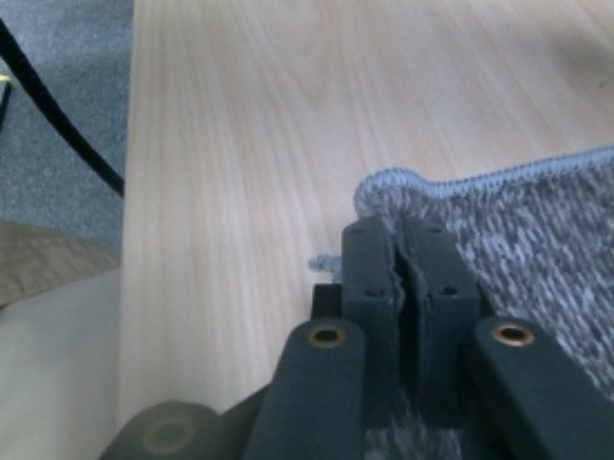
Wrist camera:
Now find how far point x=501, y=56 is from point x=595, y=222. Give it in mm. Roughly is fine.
~97 mm

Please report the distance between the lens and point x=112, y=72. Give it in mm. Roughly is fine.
About 1302 mm from the camera.

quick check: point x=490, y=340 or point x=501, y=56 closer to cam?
Looks like point x=490, y=340.

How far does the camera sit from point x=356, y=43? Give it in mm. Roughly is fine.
Estimated at 202 mm.

